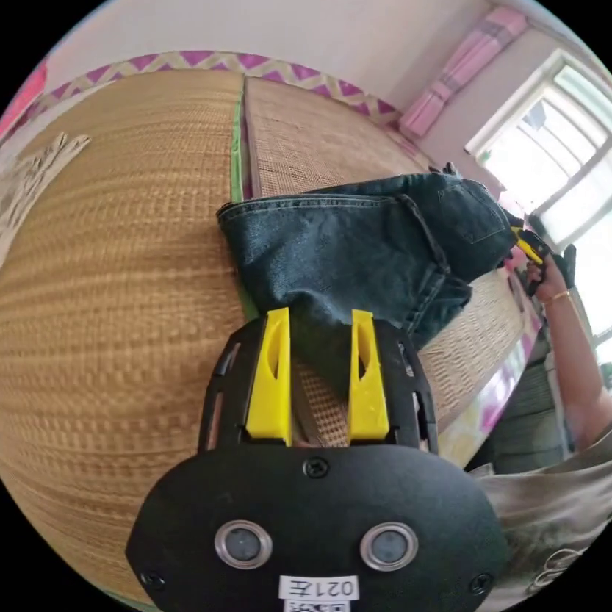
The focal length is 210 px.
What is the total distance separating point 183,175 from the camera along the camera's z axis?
0.339 metres

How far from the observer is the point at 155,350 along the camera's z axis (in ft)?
0.688

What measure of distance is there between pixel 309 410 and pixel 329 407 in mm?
29

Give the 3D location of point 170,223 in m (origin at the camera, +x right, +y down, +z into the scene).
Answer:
(-0.224, -0.134, 0.285)

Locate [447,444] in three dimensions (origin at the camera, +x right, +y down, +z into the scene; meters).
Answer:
(0.280, 0.279, 0.295)

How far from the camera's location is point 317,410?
0.253 meters

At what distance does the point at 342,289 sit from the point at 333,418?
0.636 ft

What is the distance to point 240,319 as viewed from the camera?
26.6 centimetres

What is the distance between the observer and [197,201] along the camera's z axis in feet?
1.059

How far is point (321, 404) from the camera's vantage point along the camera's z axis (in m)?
0.258

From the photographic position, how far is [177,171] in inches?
13.29

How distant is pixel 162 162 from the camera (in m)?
0.336

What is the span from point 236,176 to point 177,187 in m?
0.131

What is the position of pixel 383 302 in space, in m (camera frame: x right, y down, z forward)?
(0.131, -0.007, 0.332)

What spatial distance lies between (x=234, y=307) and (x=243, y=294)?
0.93 inches

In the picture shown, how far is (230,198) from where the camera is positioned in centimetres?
35.3
